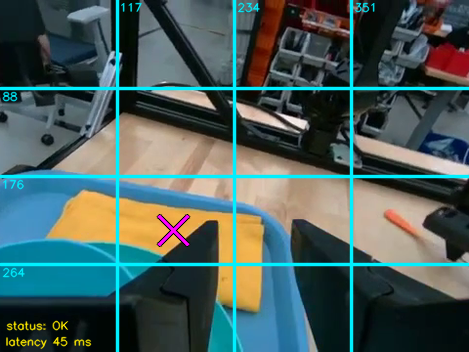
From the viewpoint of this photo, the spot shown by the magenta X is 367 millimetres away.
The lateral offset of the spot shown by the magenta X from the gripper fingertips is 70 millimetres to the left.
